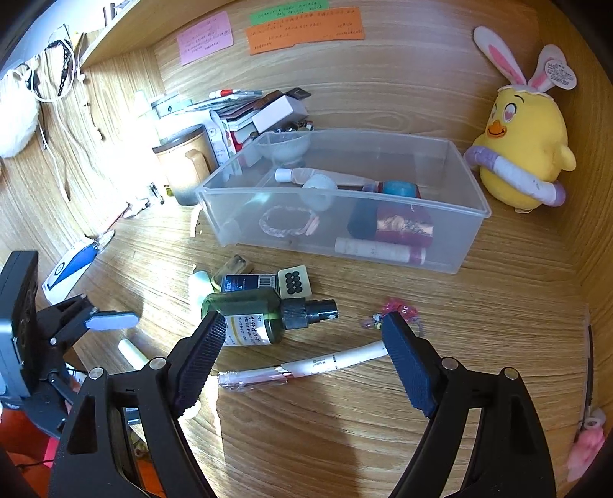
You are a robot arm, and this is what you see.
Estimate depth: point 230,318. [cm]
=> 14.9
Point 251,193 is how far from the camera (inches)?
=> 7.5
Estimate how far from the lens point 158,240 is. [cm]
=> 29.9
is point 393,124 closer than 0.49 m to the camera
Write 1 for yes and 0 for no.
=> 1
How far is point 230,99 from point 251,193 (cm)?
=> 23.8
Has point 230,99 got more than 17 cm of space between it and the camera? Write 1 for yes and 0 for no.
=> 1
